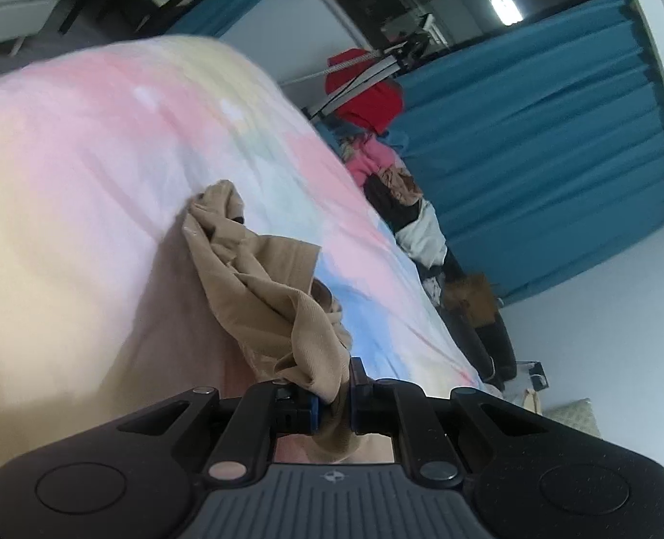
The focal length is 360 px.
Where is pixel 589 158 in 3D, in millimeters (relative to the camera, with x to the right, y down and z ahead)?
(1489, -658, 1627)

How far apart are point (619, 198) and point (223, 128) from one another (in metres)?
2.334

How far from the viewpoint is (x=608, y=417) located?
131.1 centimetres

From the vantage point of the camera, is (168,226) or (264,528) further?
(168,226)

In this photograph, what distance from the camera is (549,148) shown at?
5.400ft

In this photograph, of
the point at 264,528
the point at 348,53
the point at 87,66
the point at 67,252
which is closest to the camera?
the point at 264,528

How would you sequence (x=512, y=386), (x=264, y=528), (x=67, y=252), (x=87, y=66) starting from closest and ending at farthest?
(x=264, y=528), (x=67, y=252), (x=87, y=66), (x=512, y=386)

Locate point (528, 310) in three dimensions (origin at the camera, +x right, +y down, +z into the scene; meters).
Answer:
(1.282, 0.263, 2.105)

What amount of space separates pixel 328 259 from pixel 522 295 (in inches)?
78.74

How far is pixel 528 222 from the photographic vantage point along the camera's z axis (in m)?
1.910

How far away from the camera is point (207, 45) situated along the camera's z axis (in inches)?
23.21

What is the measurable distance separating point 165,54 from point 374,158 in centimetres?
124.0

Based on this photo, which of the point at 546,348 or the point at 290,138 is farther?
the point at 546,348

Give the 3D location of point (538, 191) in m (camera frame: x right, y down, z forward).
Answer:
(1.187, -0.458, 1.806)

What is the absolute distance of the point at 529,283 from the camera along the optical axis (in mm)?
2148

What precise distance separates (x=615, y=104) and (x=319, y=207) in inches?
77.54

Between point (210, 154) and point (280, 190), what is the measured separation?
0.517 feet

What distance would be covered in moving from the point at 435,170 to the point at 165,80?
1641mm

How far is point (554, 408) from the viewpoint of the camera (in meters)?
1.534

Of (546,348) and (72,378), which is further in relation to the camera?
(546,348)

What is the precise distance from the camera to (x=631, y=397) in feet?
4.187

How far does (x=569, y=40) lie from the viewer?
1268 millimetres

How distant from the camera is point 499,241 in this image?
2009 mm
